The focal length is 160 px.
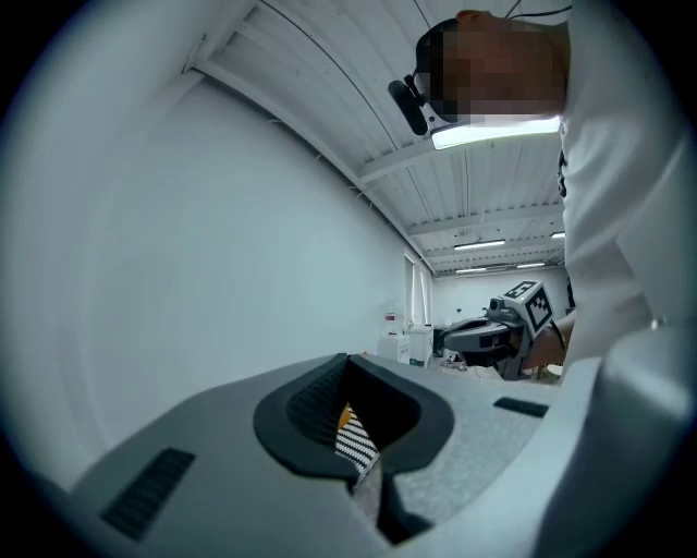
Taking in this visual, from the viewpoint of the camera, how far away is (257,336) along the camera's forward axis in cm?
100.8

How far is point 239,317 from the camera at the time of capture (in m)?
0.93

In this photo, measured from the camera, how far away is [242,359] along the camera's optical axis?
34.89 inches

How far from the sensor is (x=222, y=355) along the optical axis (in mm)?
792

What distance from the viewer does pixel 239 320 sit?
925mm

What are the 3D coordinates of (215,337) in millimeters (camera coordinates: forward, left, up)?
(780, 790, -349)

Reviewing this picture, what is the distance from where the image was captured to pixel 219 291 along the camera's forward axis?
850mm

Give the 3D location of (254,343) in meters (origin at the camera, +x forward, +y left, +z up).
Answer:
(0.976, 0.640, -0.444)

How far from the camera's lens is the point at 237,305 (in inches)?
36.92

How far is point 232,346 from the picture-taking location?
0.86m

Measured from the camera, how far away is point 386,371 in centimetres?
8.1
